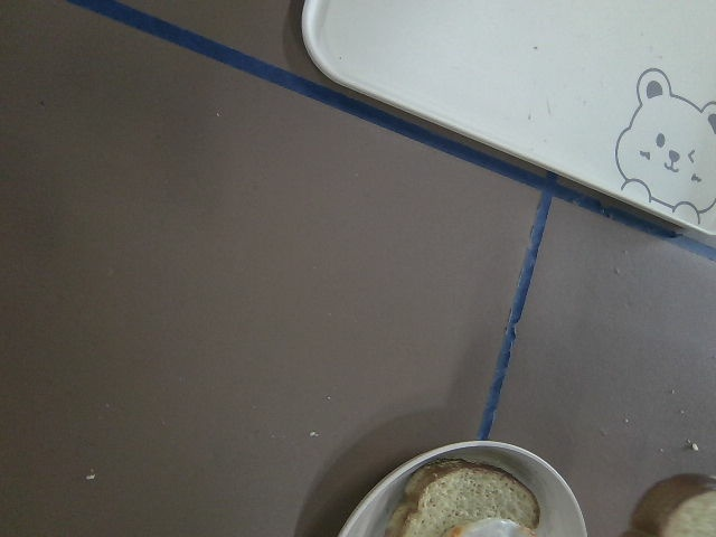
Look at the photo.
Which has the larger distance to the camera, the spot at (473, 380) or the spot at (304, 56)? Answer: spot at (473, 380)
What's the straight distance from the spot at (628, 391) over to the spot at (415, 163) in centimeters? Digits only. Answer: 25.2
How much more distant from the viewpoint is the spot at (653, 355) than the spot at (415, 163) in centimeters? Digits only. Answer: 7.9
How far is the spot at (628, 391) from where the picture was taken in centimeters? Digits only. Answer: 41.3
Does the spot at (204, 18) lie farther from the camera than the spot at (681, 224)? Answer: no
